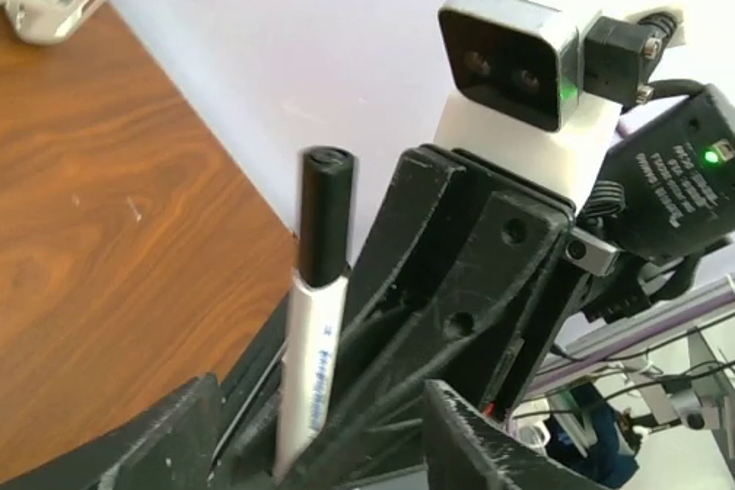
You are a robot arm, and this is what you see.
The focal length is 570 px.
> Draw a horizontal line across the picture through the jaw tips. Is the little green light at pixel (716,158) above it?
yes
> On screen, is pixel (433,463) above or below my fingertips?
below
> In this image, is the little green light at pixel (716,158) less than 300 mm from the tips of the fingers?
yes
